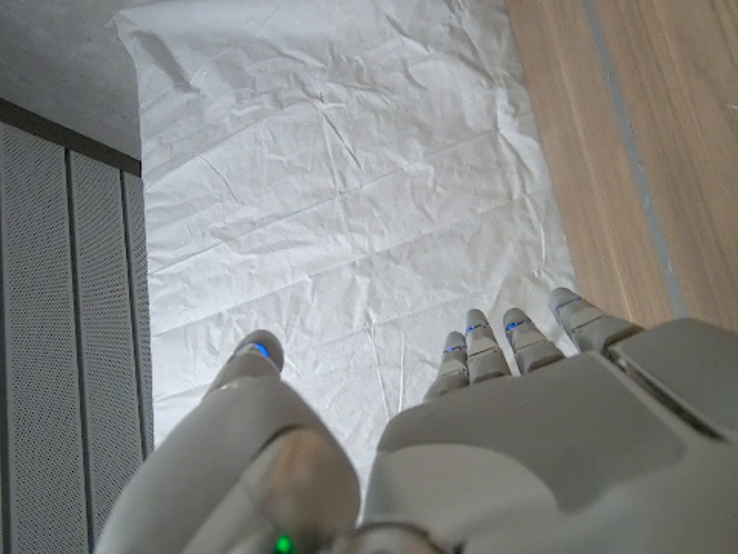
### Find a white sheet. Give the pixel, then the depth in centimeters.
339,202, 64.5 cm

